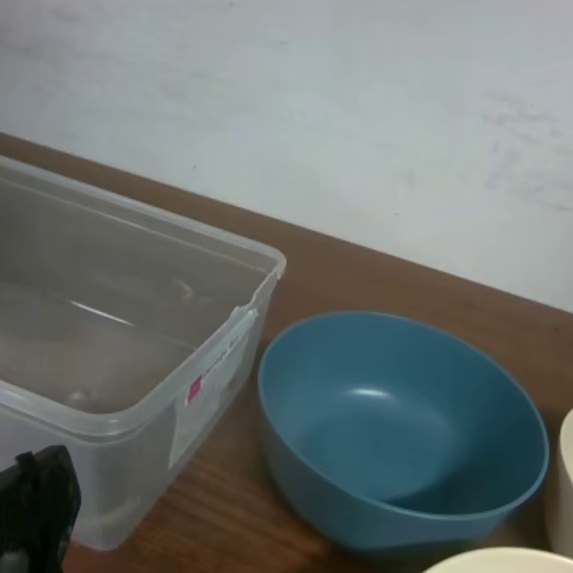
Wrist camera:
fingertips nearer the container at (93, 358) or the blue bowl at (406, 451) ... The blue bowl.
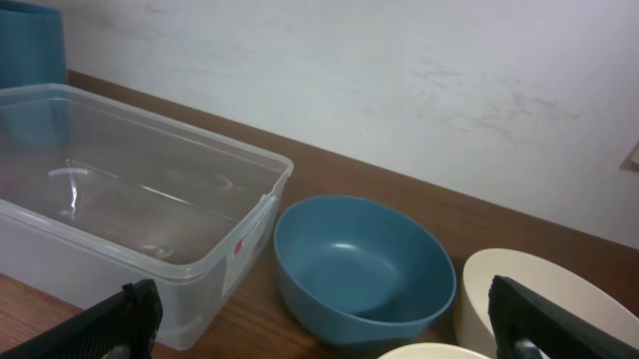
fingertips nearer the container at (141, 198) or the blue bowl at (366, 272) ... The blue bowl.
